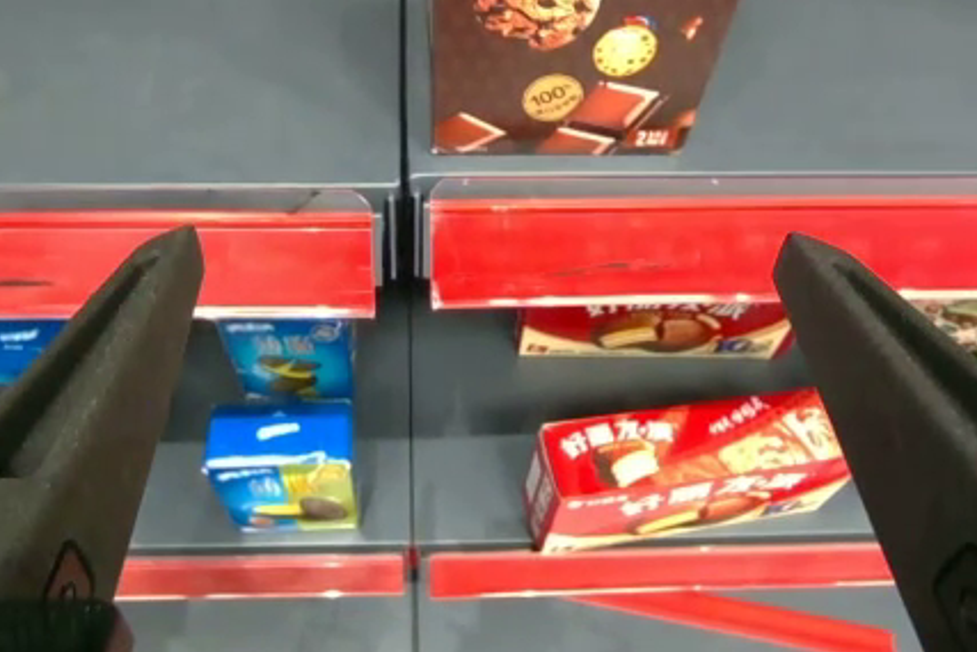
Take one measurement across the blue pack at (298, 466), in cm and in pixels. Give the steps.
Physical span ≈ 9.7 cm
Endpoints: (204, 469), (351, 465)
Span in the image = √((351 − 204)² + (469 − 465)²) = 147 px
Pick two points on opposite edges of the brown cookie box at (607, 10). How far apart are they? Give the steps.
Physical span ≈ 8.9 cm
Endpoints: (431, 10), (733, 10)
Span in the image = 733 − 431 = 302 px
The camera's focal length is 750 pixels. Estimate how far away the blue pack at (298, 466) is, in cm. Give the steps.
Distance = focal length × physical span ÷ span in the image = 750 × 9.7 ÷ 147 = 49.5 cm
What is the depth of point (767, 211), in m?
0.261
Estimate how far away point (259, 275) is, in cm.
26.5
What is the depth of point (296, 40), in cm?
30.7
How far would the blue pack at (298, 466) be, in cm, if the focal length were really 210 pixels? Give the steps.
Distance = focal length × physical span ÷ span in the image = 210 × 9.7 ÷ 147 = 13.9 cm
